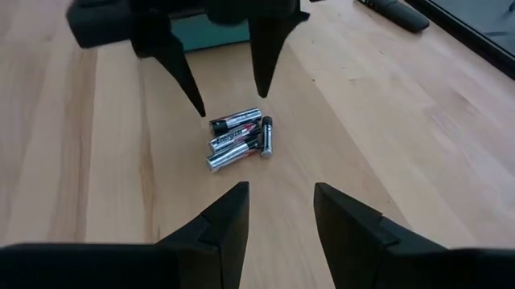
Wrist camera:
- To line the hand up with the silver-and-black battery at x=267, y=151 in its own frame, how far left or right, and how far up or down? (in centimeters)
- Go 0.4 cm left and 2.9 cm down.
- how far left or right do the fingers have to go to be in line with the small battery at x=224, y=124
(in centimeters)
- 4.3 cm left, approximately.
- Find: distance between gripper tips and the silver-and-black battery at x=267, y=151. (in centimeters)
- Estimated at 12.2 cm.
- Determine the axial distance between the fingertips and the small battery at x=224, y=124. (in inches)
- Roughly 5.3 in.
